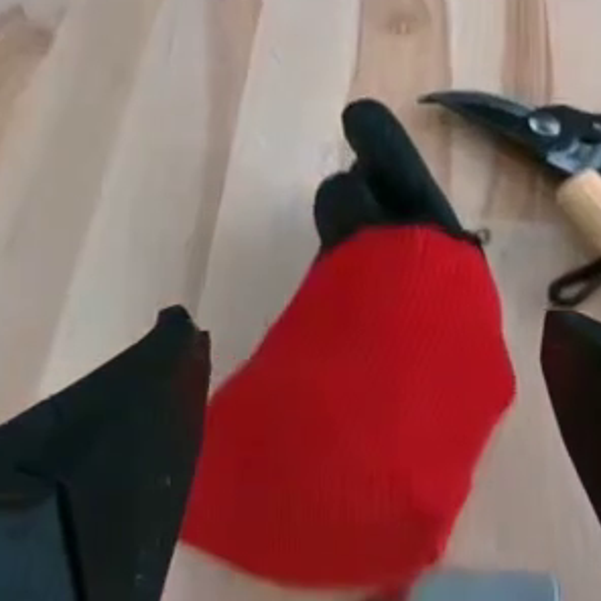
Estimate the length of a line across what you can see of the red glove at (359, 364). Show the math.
Physical size ≈ 6.2 cm
Edge pixels: (273, 324), (496, 427)
Size in pixels = √((496 − 273)² + (427 − 324)²) = 246 px
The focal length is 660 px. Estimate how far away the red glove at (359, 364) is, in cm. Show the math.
Distance from the camera = focal length × physical size ÷ size in pixels = 660 × 6.2 ÷ 246 = 16.6 cm
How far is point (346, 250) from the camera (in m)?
0.178
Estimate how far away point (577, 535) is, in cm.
19.2
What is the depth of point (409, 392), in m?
0.154
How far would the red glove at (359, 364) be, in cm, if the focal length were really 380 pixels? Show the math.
Distance from the camera = focal length × physical size ÷ size in pixels = 380 × 6.2 ÷ 246 = 9.6 cm
